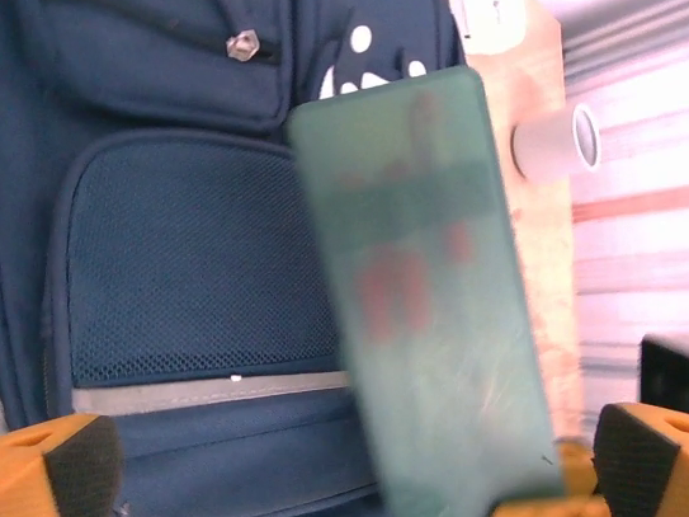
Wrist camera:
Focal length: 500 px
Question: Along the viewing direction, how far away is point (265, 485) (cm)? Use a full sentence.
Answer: The camera is separated from point (265, 485) by 20.5 centimetres.

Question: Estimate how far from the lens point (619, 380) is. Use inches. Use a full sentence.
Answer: The z-distance from the camera to point (619, 380) is 25.9 inches.

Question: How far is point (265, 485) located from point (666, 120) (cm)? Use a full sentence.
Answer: In the real scene, point (265, 485) and point (666, 120) are separated by 70.9 centimetres, point to point.

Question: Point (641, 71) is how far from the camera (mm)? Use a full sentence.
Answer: The camera is separated from point (641, 71) by 690 millimetres.

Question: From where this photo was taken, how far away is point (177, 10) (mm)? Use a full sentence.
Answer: Point (177, 10) sits 214 millimetres from the camera.

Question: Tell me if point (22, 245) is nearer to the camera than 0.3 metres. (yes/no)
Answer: yes

